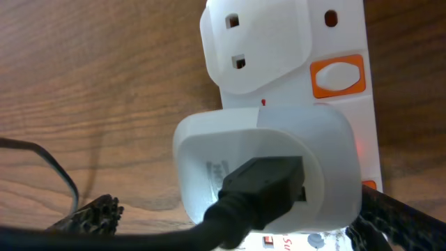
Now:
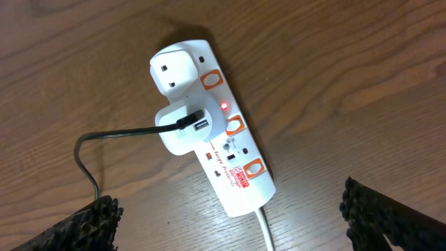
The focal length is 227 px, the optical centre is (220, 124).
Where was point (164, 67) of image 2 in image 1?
[234, 21]
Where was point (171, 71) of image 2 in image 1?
[248, 33]
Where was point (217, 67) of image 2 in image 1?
[363, 51]
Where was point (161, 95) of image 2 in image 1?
[210, 82]
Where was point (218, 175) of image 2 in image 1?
out of view
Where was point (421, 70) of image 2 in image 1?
out of view
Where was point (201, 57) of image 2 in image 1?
[330, 13]
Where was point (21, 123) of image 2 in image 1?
[19, 65]
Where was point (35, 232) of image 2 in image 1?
[11, 209]
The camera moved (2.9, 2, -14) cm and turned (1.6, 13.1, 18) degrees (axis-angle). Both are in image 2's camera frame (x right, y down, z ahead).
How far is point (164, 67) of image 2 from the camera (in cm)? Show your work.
In image 1: (234, 21)
Lens distortion: small
Without the rotation = (234, 21) rotated by (-1.6, -13.1, -18) degrees = (150, 35)
Shift in y = 35 − 67 = -32 px
Pixels from centre = 35 − 124 = -89 px
Depth = (focal length × move down − pixels from centre × move ahead) ÷ shift = (227 × 2 − (-89) × (-14)) ÷ (-32) = (454 − 1246) ÷ (-32) = -792 ÷ (-32) = 24.8 cm
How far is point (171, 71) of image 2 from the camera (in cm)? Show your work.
In image 1: (248, 33)
Lens distortion: small
Without the rotation = (248, 33) rotated by (-1.6, -13.1, -18) degrees = (168, 43)
Shift in y = 43 − 71 = -28 px
Pixels from centre = 43 − 124 = -81 px
Depth = (focal length × move down − pixels from centre × move ahead) ÷ shift = (227 × 2 − (-81) × (-14)) ÷ (-28) = (454 − 1134) ÷ (-28) = -680 ÷ (-28) = 24.3 cm
